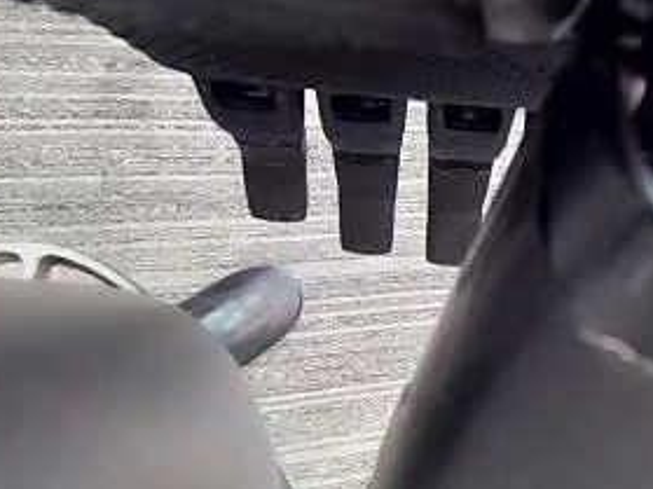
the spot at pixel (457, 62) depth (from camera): 7.2 cm
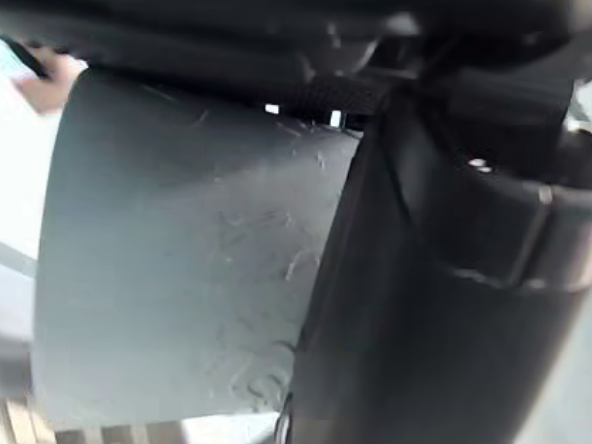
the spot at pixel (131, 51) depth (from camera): 6.5 cm
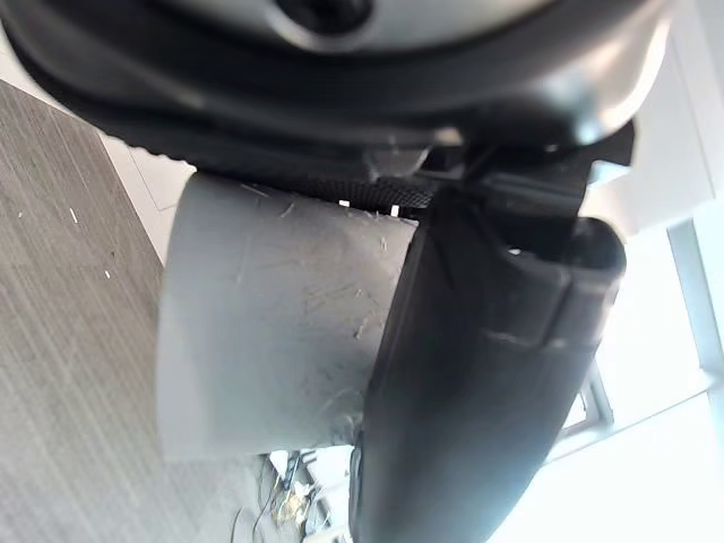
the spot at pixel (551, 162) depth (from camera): 5.9 cm
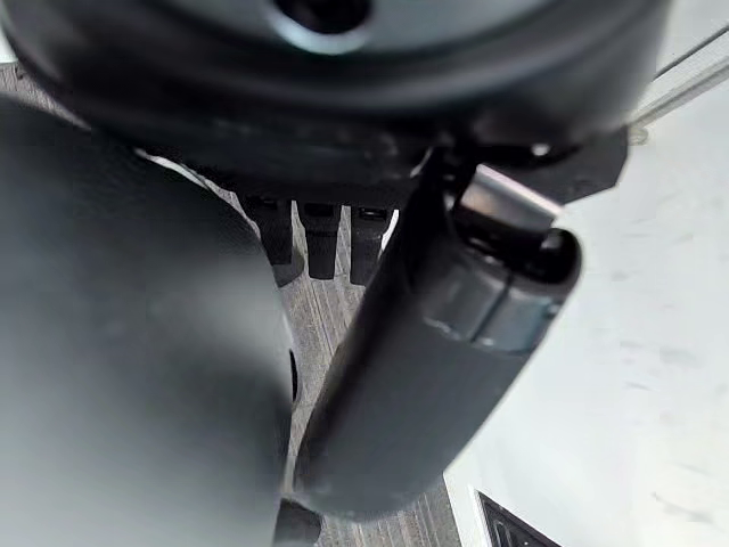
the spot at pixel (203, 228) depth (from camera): 7.7 cm
